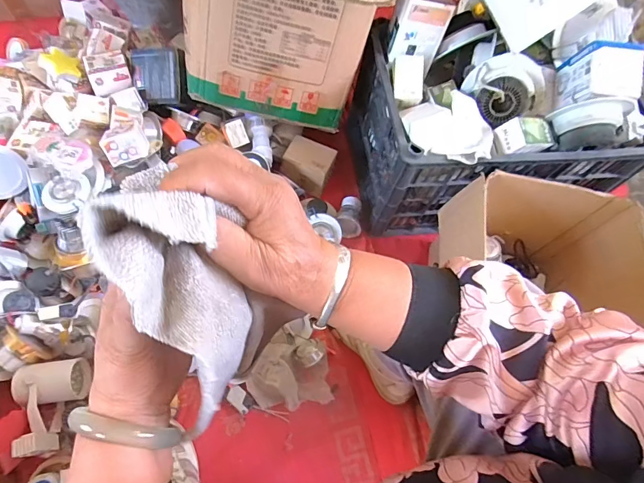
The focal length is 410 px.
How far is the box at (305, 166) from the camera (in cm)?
92.2
